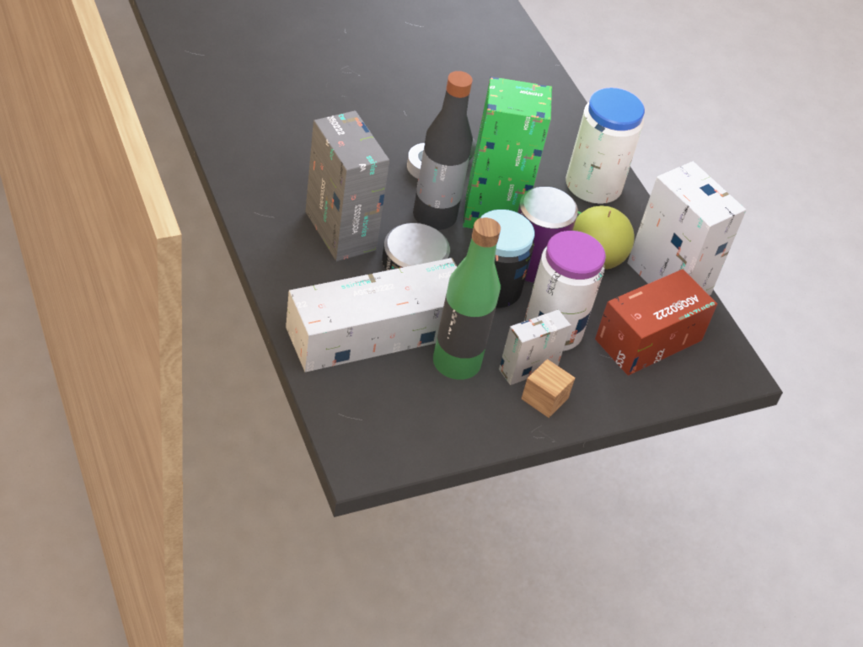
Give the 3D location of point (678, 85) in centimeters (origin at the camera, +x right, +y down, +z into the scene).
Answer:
(57.0, -54.9, 317.8)

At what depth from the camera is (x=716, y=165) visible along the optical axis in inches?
118.36

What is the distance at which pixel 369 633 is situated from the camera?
2.146 meters

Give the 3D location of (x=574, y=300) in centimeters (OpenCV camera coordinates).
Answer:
(17.0, -2.8, 164.4)

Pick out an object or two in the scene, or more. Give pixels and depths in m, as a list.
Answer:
- jar [605, 145]: 1.827 m

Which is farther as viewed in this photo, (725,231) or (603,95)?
(603,95)

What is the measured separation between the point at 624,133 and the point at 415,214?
0.974ft

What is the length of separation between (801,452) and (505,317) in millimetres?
981

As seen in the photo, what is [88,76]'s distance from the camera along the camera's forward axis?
1.290 meters

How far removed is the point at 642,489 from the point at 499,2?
867 mm

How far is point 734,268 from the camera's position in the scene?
2799 millimetres

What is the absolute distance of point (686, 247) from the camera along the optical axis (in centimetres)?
172.9

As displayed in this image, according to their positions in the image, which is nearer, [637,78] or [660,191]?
[660,191]

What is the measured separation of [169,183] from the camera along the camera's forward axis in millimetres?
2746

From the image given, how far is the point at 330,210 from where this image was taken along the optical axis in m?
1.739

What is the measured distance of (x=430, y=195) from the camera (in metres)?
1.794

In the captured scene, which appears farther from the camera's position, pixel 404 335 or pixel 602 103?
pixel 602 103

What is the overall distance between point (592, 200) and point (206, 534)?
0.840 meters
